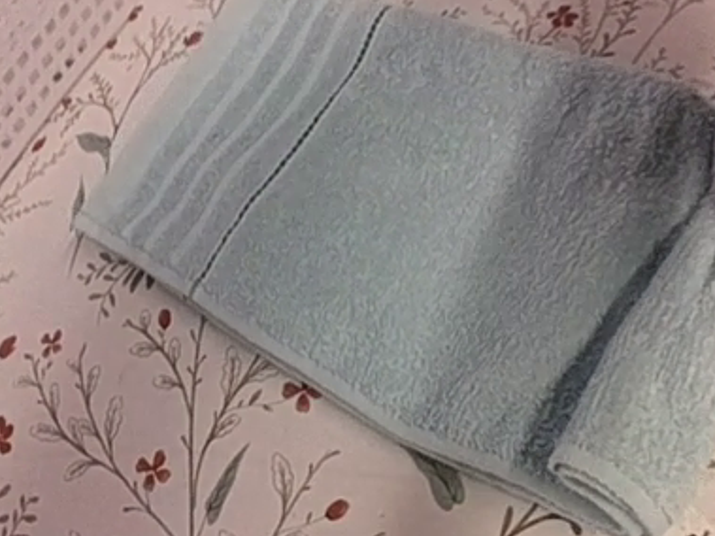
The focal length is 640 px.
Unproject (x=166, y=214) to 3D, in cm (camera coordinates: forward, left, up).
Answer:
(24.7, 7.6, 2.1)

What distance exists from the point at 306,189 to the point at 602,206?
0.105 meters

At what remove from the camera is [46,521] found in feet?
0.700

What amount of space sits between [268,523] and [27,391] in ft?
0.395

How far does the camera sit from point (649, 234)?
0.192 m

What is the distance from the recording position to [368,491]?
194mm

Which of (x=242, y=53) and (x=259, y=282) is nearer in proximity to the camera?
(x=259, y=282)

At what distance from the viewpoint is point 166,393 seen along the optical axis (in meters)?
0.225

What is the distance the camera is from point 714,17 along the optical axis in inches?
9.56

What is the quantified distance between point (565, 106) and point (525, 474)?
0.430ft

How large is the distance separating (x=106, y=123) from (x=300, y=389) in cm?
17.4

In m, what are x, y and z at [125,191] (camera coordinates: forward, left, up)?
(0.260, 0.099, 0.032)

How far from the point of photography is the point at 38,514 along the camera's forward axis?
0.216 meters

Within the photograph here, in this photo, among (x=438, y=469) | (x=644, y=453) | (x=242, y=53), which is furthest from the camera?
(x=242, y=53)

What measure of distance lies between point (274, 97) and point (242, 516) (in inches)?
6.41

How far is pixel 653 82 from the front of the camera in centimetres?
21.4

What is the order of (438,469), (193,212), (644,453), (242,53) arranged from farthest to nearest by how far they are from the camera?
1. (242,53)
2. (193,212)
3. (438,469)
4. (644,453)

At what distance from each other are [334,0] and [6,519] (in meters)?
0.261

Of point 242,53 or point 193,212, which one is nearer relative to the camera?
point 193,212

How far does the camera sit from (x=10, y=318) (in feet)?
0.849

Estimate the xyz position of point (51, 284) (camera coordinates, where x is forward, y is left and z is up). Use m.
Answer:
(0.260, 0.134, -0.007)

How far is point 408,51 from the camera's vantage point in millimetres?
251

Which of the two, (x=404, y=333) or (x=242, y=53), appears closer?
(x=404, y=333)
